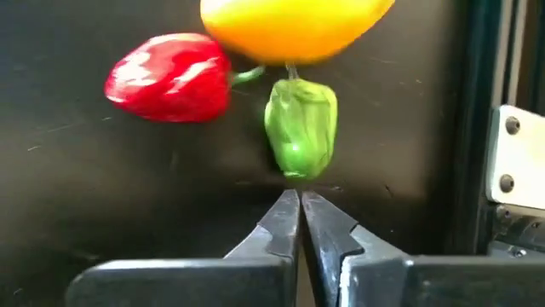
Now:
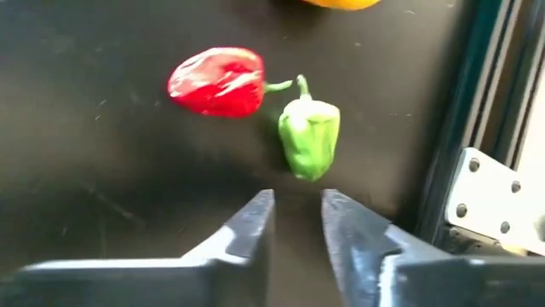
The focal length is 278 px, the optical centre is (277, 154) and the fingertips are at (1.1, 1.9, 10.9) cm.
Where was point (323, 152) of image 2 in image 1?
[319, 141]
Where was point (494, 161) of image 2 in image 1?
[536, 116]
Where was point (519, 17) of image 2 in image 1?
out of view
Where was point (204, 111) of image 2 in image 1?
[160, 116]
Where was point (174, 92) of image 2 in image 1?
[115, 96]
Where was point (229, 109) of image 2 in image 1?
[191, 109]
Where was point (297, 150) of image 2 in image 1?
[288, 142]
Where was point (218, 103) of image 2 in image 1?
[174, 103]
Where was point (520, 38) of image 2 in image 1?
out of view
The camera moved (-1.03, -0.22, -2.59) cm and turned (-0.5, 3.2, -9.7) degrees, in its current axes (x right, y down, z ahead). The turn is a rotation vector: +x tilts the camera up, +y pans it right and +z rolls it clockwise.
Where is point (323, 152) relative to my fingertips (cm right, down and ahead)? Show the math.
Same point in image 1: (319, 141)
Lens distortion: small
Corrected for the turn = (319, 141) rotated by (0.5, -3.2, 9.7) degrees = (305, 145)
Disparity in x = 305 − 323 = -18 px
Pixels from centre = 305 − 277 = 28 px
Depth = (focal length × move right − pixels from centre × move ahead) / disparity = (278 × (-1.03) − 28 × (-2.59)) / (-18) = (-286.34 − (-72.52)) / (-18) = -213.82 / (-18) = 11.9 cm
Right of the camera = (x − centre x) × depth / focal length = (323 − 277) × 11.9 / 278 = 2.0 cm
Down from the camera = (y − centre y) × depth / focal length = (152 − 154) × 11.9 / 278 = -0.1 cm
From the fingertips = (right, down, depth) − fingertips = (2.0, -0.1, 11.9) − (1.1, 1.9, 10.9) = (0.9, -2.0, 1.0) cm
Between the fingers? no
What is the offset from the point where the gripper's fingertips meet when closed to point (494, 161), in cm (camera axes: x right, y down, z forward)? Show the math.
Same point in image 1: (536, 116)
Lens distortion: small
Corrected for the turn = (536, 116) rotated by (0.5, -3.2, 9.7) degrees = (511, 156)
Disparity in x = 511 − 494 = 17 px
Pixels from centre = 511 − 277 = 234 px
Depth = (focal length × move right − pixels from centre × move ahead) / disparity = (278 × (-1.03) − 234 × (-2.59)) / 17 = (-286.34 − (-606.06)) / 17 = 319.72 / 17 = 18.8 cm
Right of the camera ≈ 14.9 cm
Down from the camera ≈ 0.5 cm
From the fingertips = (right, down, depth) − fingertips = (14.9, 0.5, 18.8) − (1.1, 1.9, 10.9) = (13.8, -1.4, 7.9) cm
Between the fingers? no
